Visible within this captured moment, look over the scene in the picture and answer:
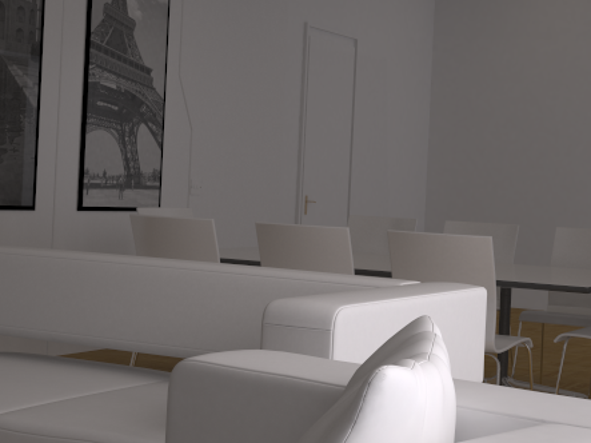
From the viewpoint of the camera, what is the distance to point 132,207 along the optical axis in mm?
7895

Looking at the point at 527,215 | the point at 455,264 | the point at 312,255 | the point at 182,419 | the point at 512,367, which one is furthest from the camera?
the point at 527,215

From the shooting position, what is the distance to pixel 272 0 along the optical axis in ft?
30.0

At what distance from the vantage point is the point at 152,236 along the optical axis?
5595mm

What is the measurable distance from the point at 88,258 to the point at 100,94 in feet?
13.4

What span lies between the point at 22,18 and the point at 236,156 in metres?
2.29

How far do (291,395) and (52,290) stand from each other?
85.6 inches

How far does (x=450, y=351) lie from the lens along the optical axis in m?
2.90

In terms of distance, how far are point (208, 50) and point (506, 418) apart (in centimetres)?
731

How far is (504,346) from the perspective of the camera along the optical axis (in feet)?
16.1

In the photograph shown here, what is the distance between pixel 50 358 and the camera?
3.78m

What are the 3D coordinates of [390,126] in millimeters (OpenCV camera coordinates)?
(900, -908, 11216)

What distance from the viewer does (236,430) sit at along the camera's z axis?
167 cm

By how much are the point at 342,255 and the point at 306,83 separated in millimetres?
4944

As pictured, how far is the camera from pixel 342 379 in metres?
1.59

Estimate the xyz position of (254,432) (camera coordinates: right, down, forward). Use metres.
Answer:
(-0.05, 0.29, 1.65)

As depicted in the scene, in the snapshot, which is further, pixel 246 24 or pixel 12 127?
pixel 246 24

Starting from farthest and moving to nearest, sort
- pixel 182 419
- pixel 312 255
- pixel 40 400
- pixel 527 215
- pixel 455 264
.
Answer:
pixel 527 215 → pixel 312 255 → pixel 455 264 → pixel 40 400 → pixel 182 419

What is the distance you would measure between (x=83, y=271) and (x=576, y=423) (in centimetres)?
248

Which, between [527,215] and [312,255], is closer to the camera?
[312,255]

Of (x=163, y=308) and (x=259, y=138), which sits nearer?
(x=163, y=308)

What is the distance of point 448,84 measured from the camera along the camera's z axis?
1180cm

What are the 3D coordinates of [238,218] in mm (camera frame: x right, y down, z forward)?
(-418, -27, 8912)
